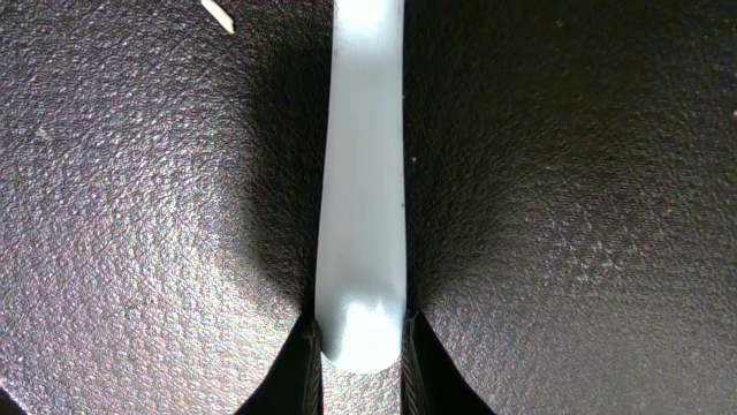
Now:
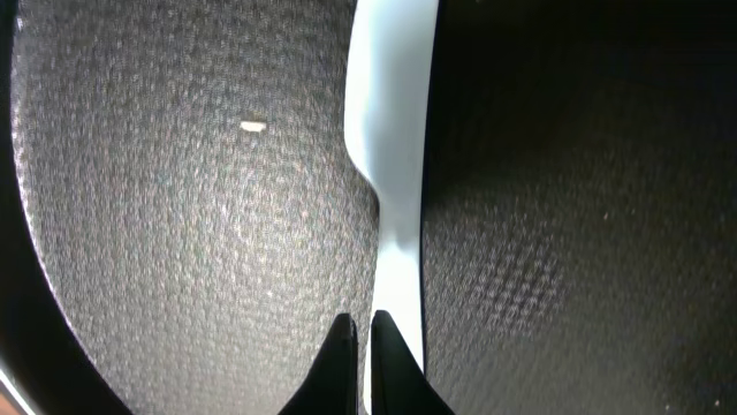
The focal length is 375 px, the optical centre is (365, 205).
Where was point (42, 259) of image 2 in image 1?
out of view
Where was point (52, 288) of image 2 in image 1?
out of view
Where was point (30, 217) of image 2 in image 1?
out of view
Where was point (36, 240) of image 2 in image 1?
out of view
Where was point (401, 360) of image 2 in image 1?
on the gripper
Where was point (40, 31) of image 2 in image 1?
out of view
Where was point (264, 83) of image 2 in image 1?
out of view
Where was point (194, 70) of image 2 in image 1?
out of view
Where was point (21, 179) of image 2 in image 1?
out of view
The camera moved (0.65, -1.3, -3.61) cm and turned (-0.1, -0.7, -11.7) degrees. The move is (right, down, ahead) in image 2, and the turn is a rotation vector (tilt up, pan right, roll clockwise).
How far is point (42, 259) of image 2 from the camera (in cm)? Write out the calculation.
Match in image 1: out of view, so can't triangulate
Depth ≈ 13.1 cm
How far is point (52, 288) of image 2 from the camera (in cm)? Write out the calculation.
Match in image 1: out of view, so can't triangulate
Depth ≈ 13.5 cm
